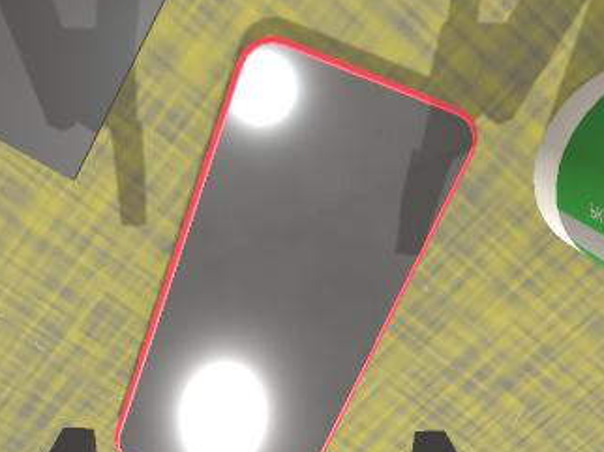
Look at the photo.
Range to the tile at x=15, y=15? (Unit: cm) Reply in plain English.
It's roughly 16.4 cm from the lens.
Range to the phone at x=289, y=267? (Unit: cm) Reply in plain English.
It's roughly 18.7 cm from the lens.
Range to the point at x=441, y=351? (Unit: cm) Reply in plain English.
It's roughly 20.9 cm from the lens.
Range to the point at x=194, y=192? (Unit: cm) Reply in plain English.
It's roughly 18.6 cm from the lens.
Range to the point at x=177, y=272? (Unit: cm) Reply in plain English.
It's roughly 18.4 cm from the lens.
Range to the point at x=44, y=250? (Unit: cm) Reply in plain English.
It's roughly 18.8 cm from the lens.
